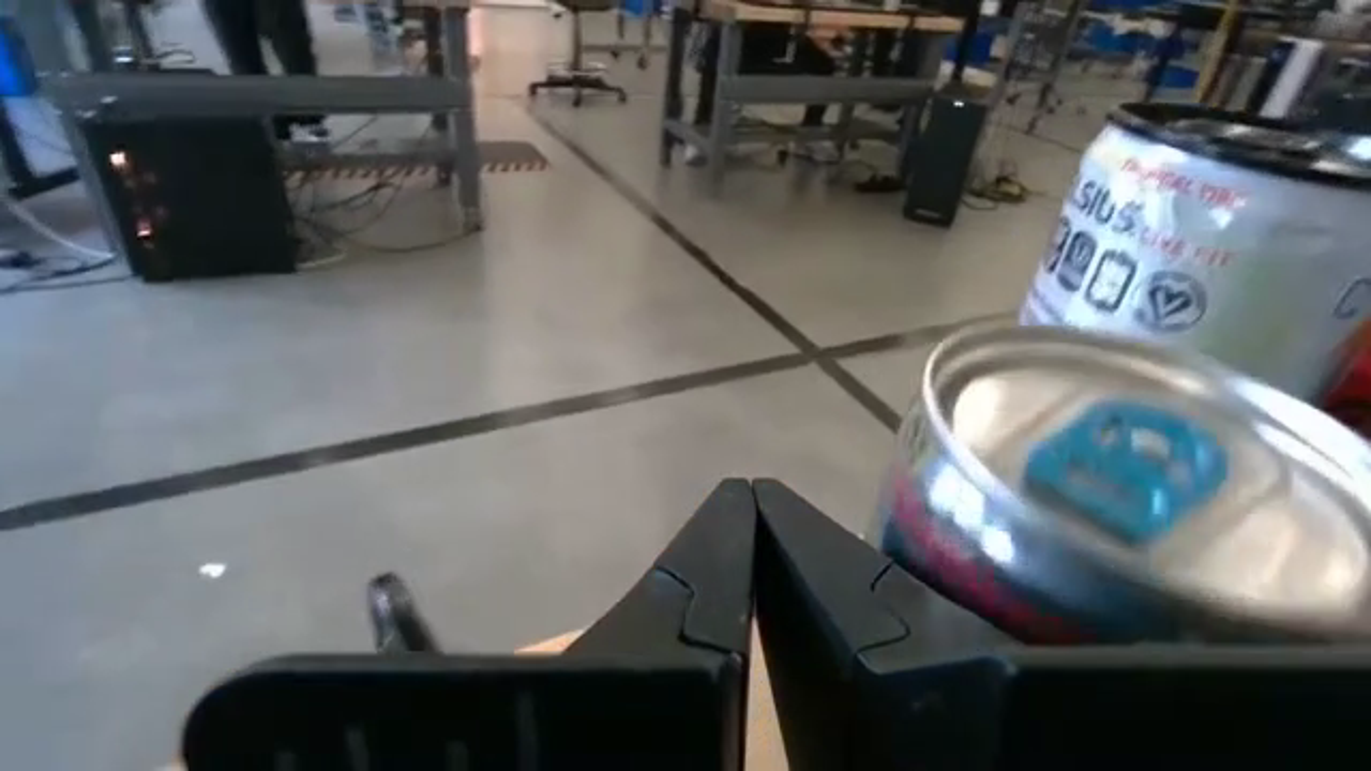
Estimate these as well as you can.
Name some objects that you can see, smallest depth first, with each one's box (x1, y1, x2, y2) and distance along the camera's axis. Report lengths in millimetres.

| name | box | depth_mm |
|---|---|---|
| aluminum beverage can | [1020, 105, 1371, 400] | 111 |
| gray metal workbench | [19, 0, 484, 231] | 1982 |
| black computer tower | [81, 118, 298, 283] | 2125 |
| black computer tower | [902, 92, 988, 227] | 3242 |
| gray metal workbench | [660, 0, 962, 193] | 3329 |
| black office chair | [529, 0, 628, 107] | 4920 |

